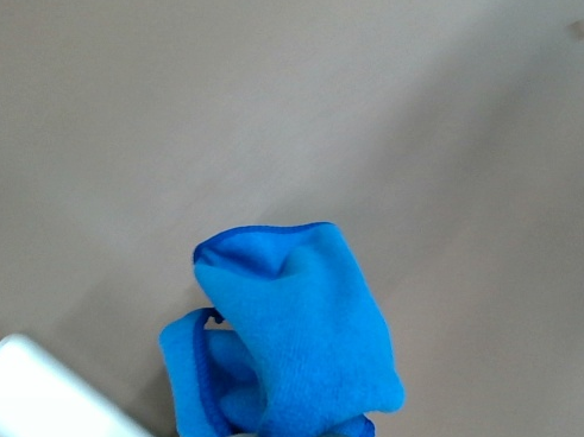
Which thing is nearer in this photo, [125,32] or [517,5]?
[125,32]

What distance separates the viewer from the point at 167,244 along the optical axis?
1.283ft

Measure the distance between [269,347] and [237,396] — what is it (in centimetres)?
4.4

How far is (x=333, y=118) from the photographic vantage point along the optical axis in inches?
17.85

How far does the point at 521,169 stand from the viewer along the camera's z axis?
0.49 m

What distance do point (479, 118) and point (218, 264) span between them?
411mm

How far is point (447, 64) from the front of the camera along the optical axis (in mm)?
501

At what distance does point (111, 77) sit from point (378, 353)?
1.162 feet

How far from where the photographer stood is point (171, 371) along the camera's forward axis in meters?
0.24

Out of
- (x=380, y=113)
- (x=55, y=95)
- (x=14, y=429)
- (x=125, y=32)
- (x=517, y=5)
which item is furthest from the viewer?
(x=517, y=5)

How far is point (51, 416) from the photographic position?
0.34 metres

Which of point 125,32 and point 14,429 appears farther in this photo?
point 125,32

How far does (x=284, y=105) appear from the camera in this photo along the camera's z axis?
0.44 metres

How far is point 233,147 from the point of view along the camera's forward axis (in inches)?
16.64

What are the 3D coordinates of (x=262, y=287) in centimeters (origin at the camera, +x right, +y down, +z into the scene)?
(-1.2, 3.0, 19.7)

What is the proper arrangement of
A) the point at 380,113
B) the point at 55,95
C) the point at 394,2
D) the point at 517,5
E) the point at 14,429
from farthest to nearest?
the point at 517,5 > the point at 394,2 > the point at 380,113 > the point at 55,95 > the point at 14,429

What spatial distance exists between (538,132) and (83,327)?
0.50 metres

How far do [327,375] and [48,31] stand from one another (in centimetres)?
39.4

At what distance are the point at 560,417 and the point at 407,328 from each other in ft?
0.63

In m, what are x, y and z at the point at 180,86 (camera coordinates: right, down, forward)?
(-0.099, -0.118, 0.424)

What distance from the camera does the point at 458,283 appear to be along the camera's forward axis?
44.6 cm

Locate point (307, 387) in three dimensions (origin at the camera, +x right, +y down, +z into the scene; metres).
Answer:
(0.005, 0.050, 0.135)
